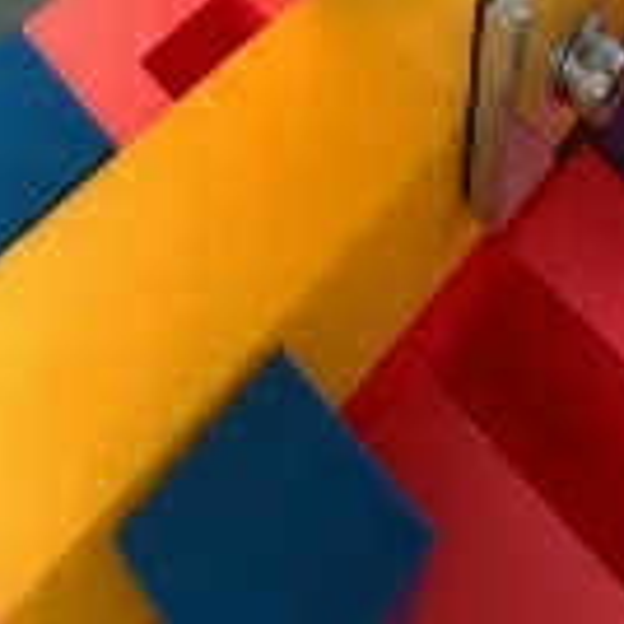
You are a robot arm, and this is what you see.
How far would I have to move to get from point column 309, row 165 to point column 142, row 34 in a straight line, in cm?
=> It's about 10.9 centimeters.
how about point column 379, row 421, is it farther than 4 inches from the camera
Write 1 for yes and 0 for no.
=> 1
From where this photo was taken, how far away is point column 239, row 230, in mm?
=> It's about 112 millimeters away.
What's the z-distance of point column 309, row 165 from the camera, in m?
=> Approximately 0.117 meters.
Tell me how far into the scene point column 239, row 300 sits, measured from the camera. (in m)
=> 0.107 meters.
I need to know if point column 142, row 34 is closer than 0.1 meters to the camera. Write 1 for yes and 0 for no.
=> 0
